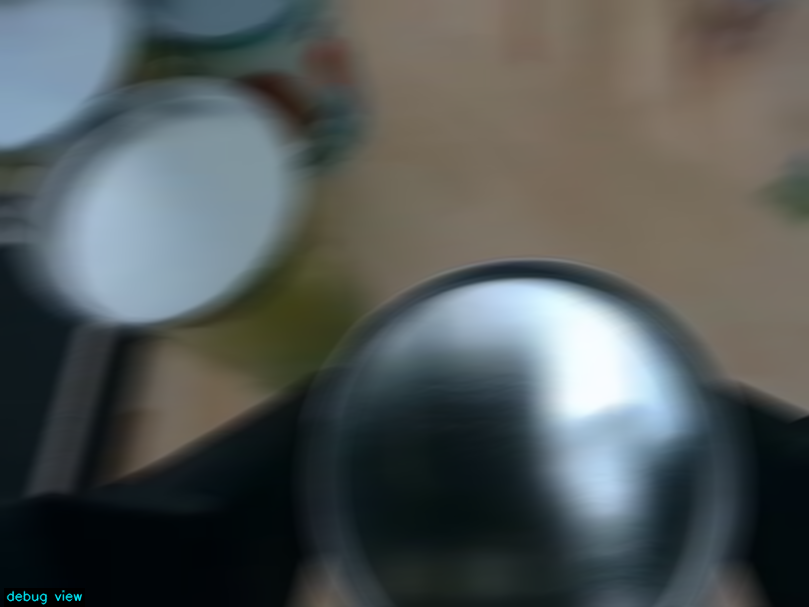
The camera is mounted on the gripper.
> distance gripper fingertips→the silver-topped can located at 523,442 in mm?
Approx. 27 mm
